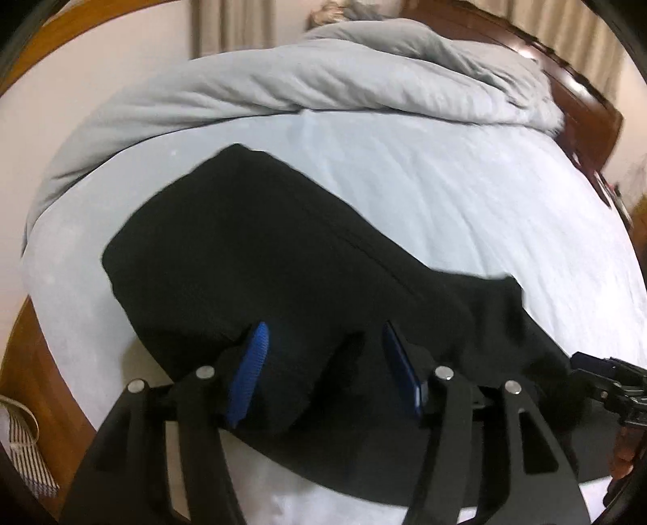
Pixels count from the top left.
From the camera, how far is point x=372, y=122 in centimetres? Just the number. 41.2
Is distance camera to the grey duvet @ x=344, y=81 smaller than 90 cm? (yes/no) Yes
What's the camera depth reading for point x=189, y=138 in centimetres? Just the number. 30.3
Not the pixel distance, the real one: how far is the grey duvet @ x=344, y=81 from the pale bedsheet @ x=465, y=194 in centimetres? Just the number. 29.2
